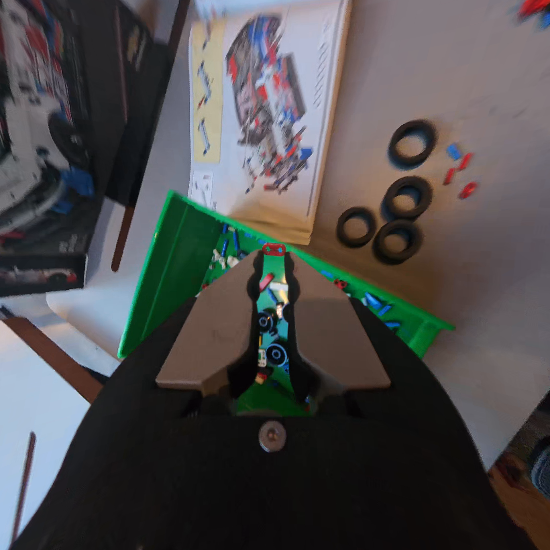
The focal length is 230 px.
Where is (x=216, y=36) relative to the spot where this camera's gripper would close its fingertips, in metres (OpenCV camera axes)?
(-0.071, -0.275, 0.128)

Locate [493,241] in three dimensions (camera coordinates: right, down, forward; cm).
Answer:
(22.1, -3.4, 23.4)

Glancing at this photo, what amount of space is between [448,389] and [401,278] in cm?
13.3

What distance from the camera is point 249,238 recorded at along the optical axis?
1.054 ft

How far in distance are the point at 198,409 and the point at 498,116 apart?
0.347 metres

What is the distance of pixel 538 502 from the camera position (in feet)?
1.978

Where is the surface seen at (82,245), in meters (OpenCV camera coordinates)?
(-0.353, -0.055, 0.423)

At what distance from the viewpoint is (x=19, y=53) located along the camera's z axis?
262 millimetres

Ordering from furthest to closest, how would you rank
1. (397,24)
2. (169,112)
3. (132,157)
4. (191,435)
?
(132,157), (169,112), (397,24), (191,435)

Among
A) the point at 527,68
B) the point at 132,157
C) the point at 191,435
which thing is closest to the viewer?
the point at 191,435

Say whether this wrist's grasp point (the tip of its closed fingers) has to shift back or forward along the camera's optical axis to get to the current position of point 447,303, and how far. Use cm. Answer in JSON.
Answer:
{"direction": "forward", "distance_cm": 9.8}

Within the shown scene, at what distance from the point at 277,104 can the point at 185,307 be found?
287 millimetres

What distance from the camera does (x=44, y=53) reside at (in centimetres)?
27.7

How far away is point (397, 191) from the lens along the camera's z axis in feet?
0.833

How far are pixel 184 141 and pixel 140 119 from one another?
9.9 cm

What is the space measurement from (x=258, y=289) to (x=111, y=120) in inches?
17.12

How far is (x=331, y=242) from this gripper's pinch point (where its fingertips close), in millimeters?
155

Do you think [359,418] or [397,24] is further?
[397,24]

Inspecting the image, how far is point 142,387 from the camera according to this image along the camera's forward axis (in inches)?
2.47

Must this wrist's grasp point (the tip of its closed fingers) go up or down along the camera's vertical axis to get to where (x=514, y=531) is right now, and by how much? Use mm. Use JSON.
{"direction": "down", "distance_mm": 61}

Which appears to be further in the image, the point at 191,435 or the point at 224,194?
the point at 224,194

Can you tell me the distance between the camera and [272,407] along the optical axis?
29.4cm

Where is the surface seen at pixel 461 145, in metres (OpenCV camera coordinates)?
(0.192, -0.133, 0.237)

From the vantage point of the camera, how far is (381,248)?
0.822 feet

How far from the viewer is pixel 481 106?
0.753 ft

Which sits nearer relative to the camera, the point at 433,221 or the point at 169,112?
the point at 433,221

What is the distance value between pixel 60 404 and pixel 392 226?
1.864 feet
